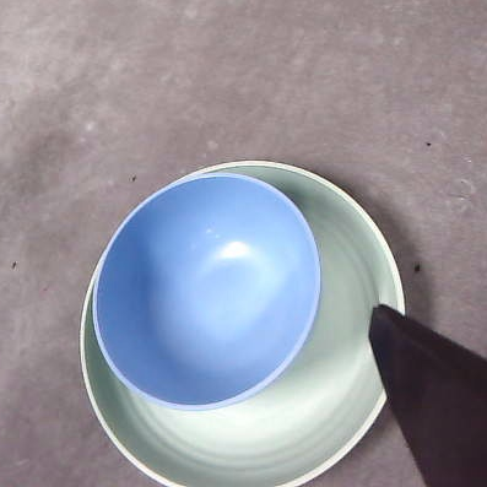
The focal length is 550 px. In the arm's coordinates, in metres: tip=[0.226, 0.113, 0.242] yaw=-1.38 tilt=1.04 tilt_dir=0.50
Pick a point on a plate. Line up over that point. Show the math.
Plate: pixel (342, 390)
Going straight down, the gripper lands at: (364, 464)
Error right in the picture: about -0.004 m
Error up in the picture: about 0.036 m
Picture right, in the arm's axes = (cos(yaw), sin(yaw)) = (cos(-1.38), sin(-1.38)) = (0.190, -0.982)
Picture up, in the arm's axes = (-sin(yaw), cos(yaw)) = (0.982, 0.190)
Move = error right * picture right + error up * picture up = -0.004 * (0.190, -0.982) + 0.036 * (0.982, 0.190) = (0.035, 0.011) m
Goal = tip + move = (0.226, 0.113) + (0.035, 0.011) = (0.261, 0.124) m
Distance to move = sqrt(0.035^2 + 0.011^2) = 0.037 m
Already lined up (within 0.02 m)? 0.037 >= 0.02, so no
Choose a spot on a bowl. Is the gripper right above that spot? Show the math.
Bowl: pixel (206, 287)
Going straight down, the gripper lands at: (364, 464)
Error right in the picture: about -0.078 m
Error up in the picture: about 0.108 m
Picture right, in the arm's axes = (cos(yaw), sin(yaw)) = (cos(-1.38), sin(-1.38)) = (0.190, -0.982)
Picture up, in the arm's axes = (-sin(yaw), cos(yaw)) = (0.982, 0.190)
Move = error right * picture right + error up * picture up = -0.078 * (0.190, -0.982) + 0.108 * (0.982, 0.190) = (0.091, 0.097) m
Goal = tip + move = (0.226, 0.113) + (0.091, 0.097) = (0.317, 0.210) m
Distance to move = sqrt(0.091^2 + 0.097^2) = 0.133 m
Lined up (within 0.02 m)? 0.133 >= 0.02, so no
